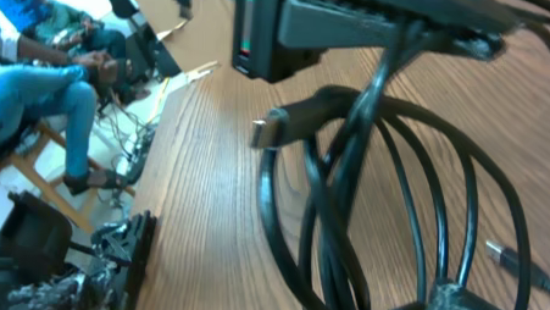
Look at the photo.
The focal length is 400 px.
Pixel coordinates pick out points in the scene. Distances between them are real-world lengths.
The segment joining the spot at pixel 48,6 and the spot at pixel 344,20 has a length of 10.0 feet.
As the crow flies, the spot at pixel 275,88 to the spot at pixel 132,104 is 10.6 feet.
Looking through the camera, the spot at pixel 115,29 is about 11.6 feet away.
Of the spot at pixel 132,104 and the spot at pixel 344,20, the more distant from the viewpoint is the spot at pixel 132,104.
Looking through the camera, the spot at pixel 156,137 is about 2.4 feet away.
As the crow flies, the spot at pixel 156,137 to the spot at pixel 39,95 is 4.2 feet.
